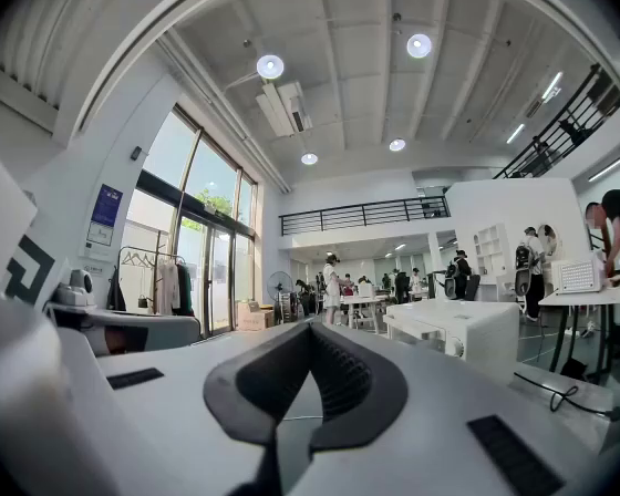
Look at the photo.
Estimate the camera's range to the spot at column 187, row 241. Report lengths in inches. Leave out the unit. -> 108.3
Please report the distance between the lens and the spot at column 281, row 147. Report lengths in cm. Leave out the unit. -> 473.1
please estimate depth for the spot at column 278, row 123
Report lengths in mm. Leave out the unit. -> 3576
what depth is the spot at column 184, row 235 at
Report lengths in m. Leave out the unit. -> 2.681
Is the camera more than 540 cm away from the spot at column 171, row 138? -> No
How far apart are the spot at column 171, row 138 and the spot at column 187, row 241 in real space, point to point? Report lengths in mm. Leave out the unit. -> 2068
